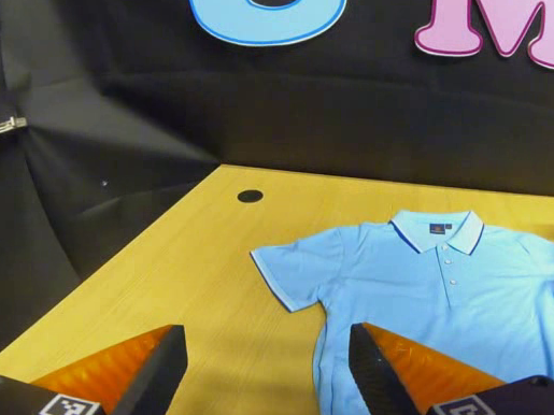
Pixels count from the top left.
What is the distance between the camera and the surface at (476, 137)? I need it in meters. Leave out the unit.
0.562
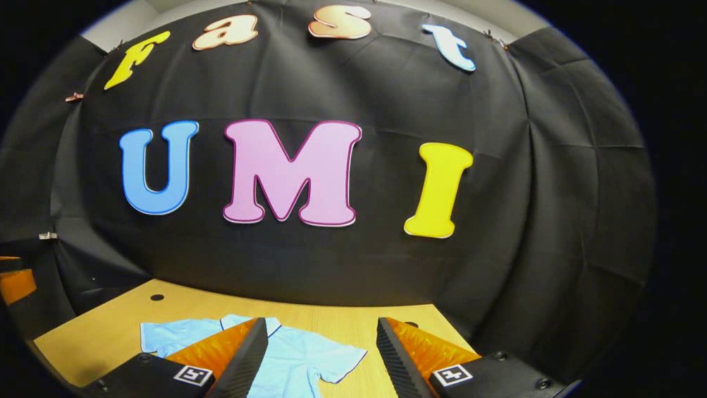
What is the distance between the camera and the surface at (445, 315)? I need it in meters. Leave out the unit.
0.701
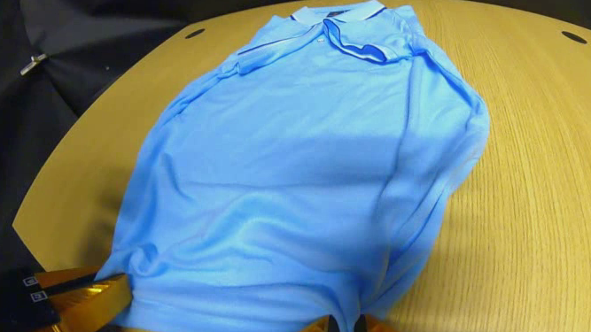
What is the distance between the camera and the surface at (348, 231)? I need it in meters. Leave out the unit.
0.171
